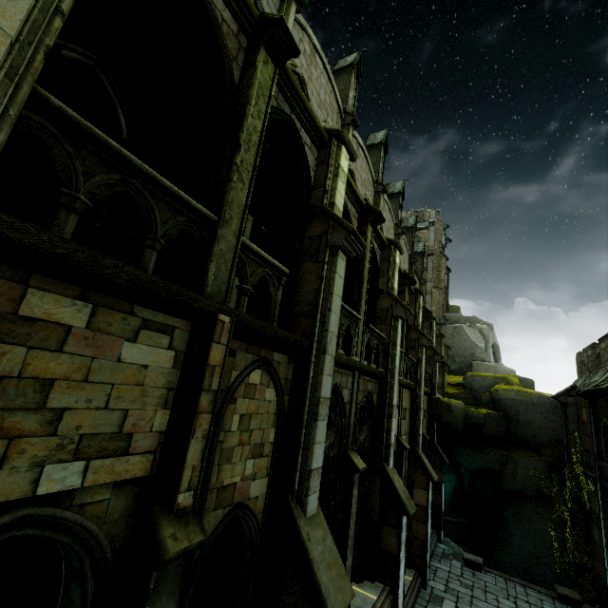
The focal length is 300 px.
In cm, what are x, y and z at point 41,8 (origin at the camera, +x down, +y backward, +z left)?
(-235, -242, 209)

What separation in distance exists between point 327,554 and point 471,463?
23.1 m

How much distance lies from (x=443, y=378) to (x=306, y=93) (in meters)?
23.7

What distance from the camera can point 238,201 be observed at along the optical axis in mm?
4789

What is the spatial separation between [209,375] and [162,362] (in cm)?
61

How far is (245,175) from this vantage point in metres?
4.93

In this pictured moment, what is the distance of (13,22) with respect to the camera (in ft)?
7.10

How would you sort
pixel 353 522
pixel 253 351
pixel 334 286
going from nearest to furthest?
pixel 253 351 < pixel 334 286 < pixel 353 522

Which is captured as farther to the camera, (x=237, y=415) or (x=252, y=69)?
(x=252, y=69)

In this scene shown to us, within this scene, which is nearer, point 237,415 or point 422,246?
point 237,415

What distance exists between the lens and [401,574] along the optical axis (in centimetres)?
959

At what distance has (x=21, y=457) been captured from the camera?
8.34 ft

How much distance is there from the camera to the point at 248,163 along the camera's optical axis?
500cm

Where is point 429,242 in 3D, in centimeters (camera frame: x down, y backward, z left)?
(-814, -4041, -1673)

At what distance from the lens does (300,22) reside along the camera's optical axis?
496 inches

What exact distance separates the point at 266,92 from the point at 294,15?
33.8 feet

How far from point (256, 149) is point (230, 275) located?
231cm

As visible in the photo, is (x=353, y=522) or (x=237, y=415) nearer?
(x=237, y=415)

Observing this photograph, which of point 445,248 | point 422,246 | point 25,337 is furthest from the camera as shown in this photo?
point 445,248

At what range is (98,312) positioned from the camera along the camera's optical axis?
121 inches

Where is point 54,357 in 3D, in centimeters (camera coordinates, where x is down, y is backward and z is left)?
(49, -275, 225)

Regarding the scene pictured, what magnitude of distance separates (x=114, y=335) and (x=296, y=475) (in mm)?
4181

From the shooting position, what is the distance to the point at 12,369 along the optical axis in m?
2.50
